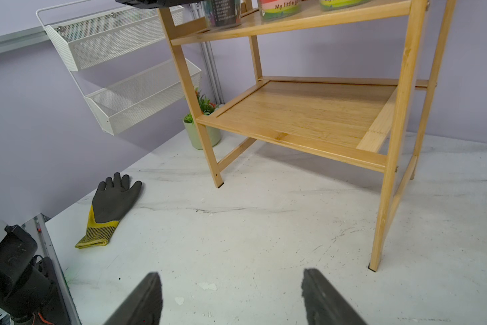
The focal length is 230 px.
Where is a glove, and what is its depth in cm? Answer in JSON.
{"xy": [115, 196], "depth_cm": 59.3}
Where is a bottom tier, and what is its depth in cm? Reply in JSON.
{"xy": [329, 120], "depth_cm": 34.3}
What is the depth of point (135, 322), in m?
0.071
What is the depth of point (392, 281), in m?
0.311
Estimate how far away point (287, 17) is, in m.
0.265
